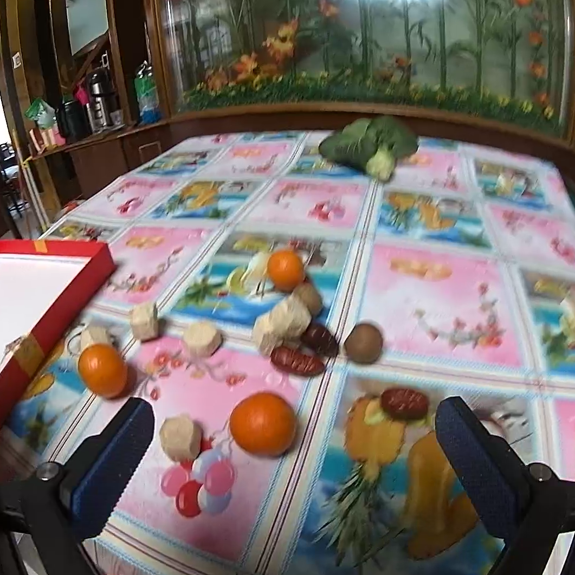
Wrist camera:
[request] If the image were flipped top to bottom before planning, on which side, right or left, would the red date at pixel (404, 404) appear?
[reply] Right
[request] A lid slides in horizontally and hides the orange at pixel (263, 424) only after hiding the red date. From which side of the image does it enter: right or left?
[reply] Right
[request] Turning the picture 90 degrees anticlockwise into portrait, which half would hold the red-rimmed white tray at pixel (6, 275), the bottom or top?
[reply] Bottom
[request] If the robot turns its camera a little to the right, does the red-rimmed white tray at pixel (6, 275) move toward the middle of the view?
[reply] No
